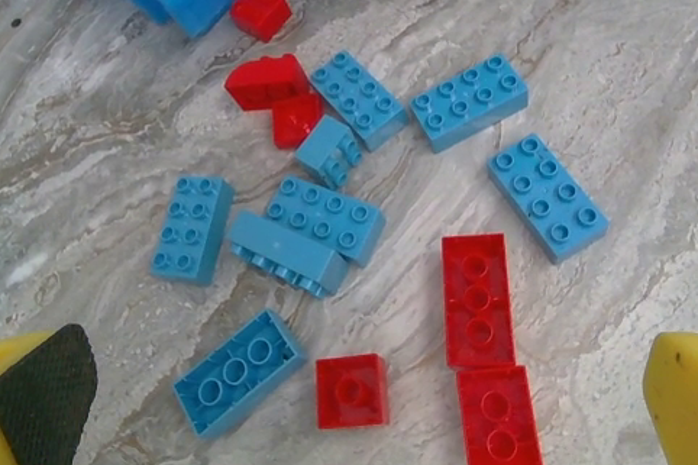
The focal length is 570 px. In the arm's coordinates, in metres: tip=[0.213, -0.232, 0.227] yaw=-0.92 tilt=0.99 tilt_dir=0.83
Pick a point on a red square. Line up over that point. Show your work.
Red square: pixel (352, 400)
Going straight down, the gripper lands at: (477, 435)
Gap right in the picture ~ -0.058 m
Gap up in the picture ~ 0.016 m
Picture right, in the arm's axes = (cos(yaw), sin(yaw)) = (cos(-0.92), sin(-0.92)) = (0.606, -0.796)
Picture up, in the arm's axes = (-sin(yaw), cos(yaw)) = (0.796, 0.606)
Move = gap right * picture right + gap up * picture up = -0.058 * (0.606, -0.796) + 0.016 * (0.796, 0.606) = (-0.022, 0.056) m
New position = tip + move = (0.213, -0.232) + (-0.022, 0.056) = (0.191, -0.176) m
Distance to move = sqrt((-0.022)**2 + 0.056**2) = 0.060 m
Lined up already (within 0.02 m)? 0.060 >= 0.02, so no
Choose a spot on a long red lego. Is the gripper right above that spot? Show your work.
Long red lego: pixel (497, 410)
Going straight down, the gripper lands at: (477, 435)
Gap right in the picture ~ 0.009 m
Gap up in the picture ~ 0.011 m
Picture right, in the arm's axes = (cos(yaw), sin(yaw)) = (cos(-0.92), sin(-0.92)) = (0.606, -0.796)
Picture up, in the arm's axes = (-sin(yaw), cos(yaw)) = (0.796, 0.606)
Move = gap right * picture right + gap up * picture up = 0.009 * (0.606, -0.796) + 0.011 * (0.796, 0.606) = (0.014, 0.000) m
New position = tip + move = (0.213, -0.232) + (0.014, 0.000) = (0.227, -0.232) m
Distance to move = sqrt(0.014**2 + 0.000**2) = 0.014 m
Lined up (within 0.02 m)? 0.014 < 0.02, so yes
